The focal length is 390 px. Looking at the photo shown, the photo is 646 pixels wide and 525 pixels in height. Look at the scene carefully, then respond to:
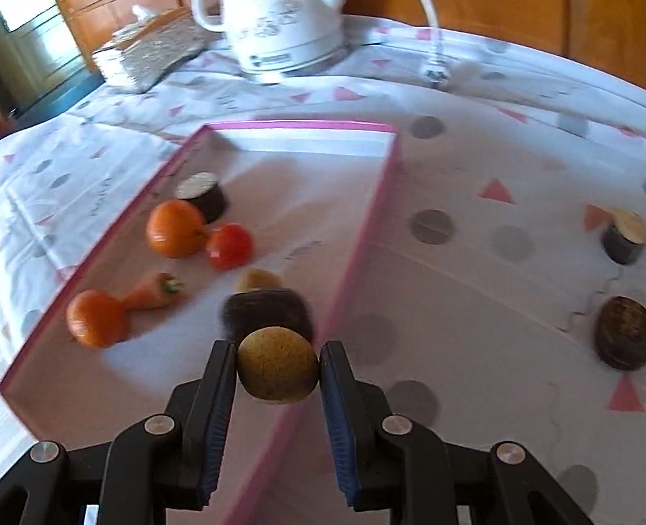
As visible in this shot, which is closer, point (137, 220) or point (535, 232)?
point (535, 232)

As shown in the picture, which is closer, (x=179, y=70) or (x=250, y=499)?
(x=250, y=499)

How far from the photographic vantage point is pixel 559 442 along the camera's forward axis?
15.2 cm

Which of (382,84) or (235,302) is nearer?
(235,302)

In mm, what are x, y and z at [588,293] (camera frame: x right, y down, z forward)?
(169, 21, 201)

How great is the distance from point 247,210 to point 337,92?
0.539 feet

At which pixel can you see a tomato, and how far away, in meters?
(230, 246), 0.236 meters

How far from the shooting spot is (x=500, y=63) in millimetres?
372

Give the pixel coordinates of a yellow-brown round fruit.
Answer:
(277, 365)

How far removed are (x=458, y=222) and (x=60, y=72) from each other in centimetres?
450.0

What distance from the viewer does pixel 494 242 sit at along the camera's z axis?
23.4 centimetres

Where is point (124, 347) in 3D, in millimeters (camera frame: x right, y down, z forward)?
(-128, 57, 223)

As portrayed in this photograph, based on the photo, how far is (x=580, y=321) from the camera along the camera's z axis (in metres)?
0.19

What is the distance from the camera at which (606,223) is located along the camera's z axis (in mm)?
228

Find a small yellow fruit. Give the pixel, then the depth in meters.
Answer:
(258,279), 0.212 meters

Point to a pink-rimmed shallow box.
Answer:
(351, 251)

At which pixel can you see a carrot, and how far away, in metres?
(152, 292), 0.226 metres

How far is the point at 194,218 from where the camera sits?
25.0 centimetres

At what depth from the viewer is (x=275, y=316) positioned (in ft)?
0.60

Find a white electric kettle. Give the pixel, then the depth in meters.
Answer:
(279, 14), 0.374 meters

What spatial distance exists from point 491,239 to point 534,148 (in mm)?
114

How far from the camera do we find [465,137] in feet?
0.99

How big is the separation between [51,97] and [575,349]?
167.98 inches
